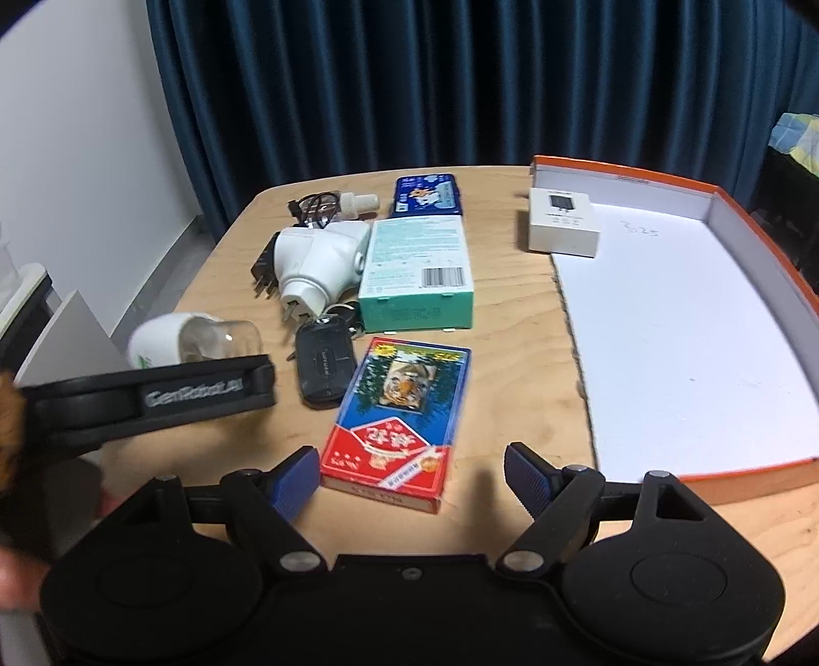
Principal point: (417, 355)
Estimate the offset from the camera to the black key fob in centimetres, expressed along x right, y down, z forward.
(-4.4, 0.1, 19.7)
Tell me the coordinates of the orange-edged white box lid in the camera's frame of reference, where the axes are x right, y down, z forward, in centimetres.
(18.9, -2.1, 20.5)
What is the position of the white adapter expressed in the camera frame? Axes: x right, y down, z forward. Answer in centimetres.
(-5.5, -6.2, 22.2)
